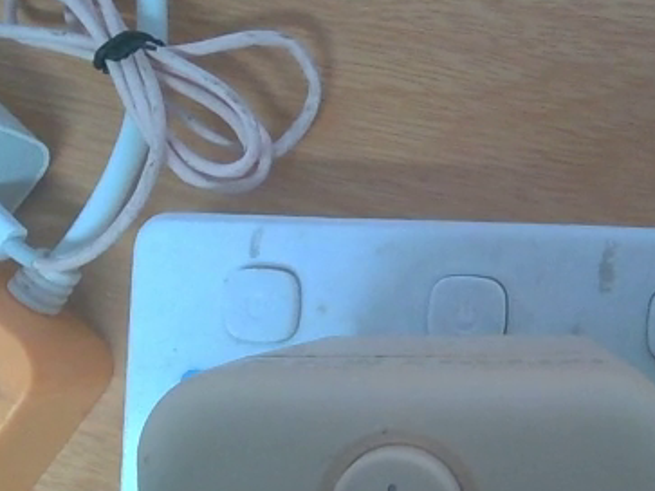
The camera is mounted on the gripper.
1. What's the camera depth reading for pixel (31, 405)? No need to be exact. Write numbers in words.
One hundred sixty-two millimetres
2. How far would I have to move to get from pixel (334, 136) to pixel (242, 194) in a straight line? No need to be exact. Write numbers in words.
Twenty-seven millimetres
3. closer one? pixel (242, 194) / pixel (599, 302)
Pixel (599, 302)
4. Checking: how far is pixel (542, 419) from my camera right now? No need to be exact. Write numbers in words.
Sixty-three millimetres
